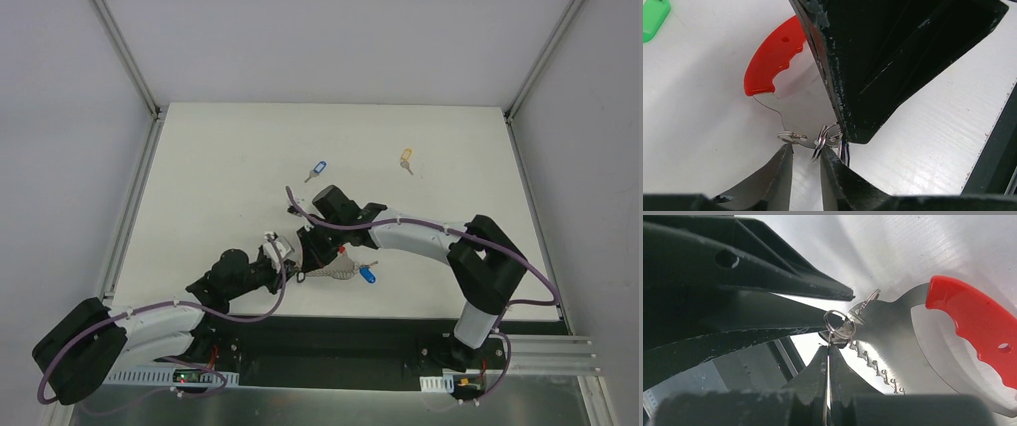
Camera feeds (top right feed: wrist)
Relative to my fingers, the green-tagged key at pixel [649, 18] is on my left.
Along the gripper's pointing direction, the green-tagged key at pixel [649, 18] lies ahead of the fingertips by 5.0 inches.
